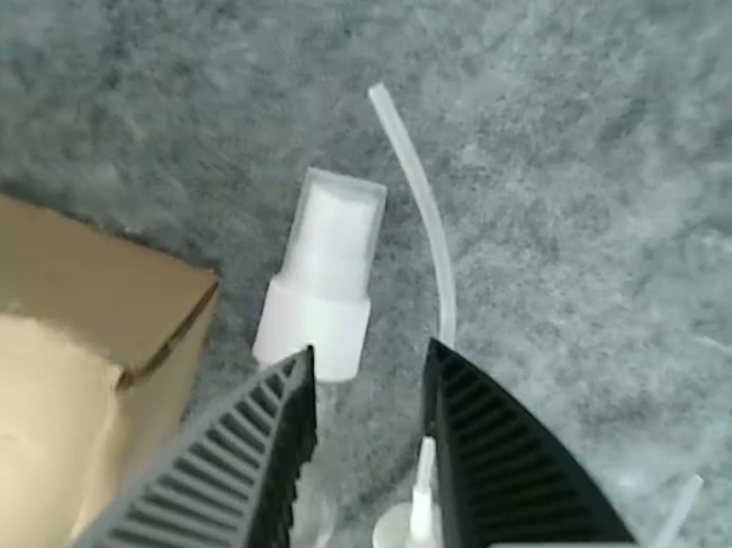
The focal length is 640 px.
**Question:** For this image, is pixel [138, 70] less than 0.09 metres away from the camera?
**Answer:** No.

**Question:** What's the depth to pixel [203, 269]?
**Answer:** 0.151 metres.

**Question:** Please report the distance between the lens and pixel [564, 396].
**Answer:** 0.154 metres.

**Question:** what is distance of pixel [213, 108] to the camera
**Answer:** 0.142 metres.

**Question:** How far away from the viewer does pixel [727, 176] sit?
**Answer:** 0.140 metres.

